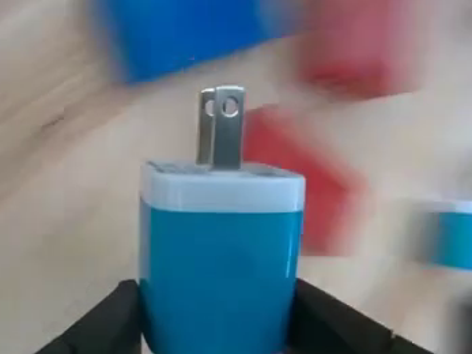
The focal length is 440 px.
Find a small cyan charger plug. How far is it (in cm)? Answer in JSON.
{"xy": [222, 251], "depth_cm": 8.5}
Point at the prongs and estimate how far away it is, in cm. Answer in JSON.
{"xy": [216, 127], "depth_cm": 8.8}
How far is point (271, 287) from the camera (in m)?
0.09
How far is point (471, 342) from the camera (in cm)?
24.6
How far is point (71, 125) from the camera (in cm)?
14.5
